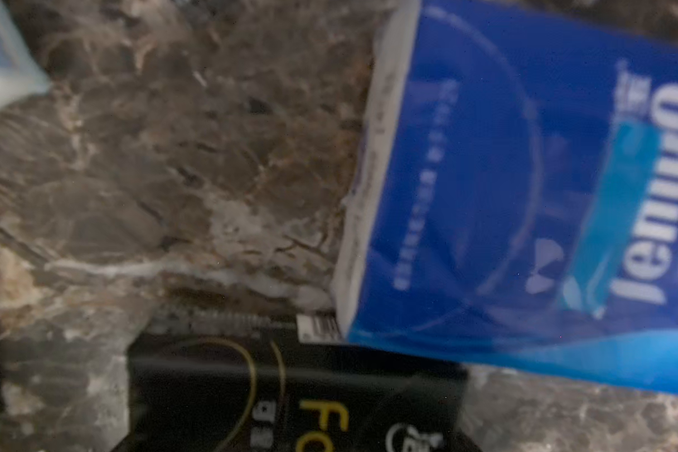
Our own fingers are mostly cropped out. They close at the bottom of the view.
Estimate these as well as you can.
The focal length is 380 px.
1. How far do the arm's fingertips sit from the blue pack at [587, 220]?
78 millimetres
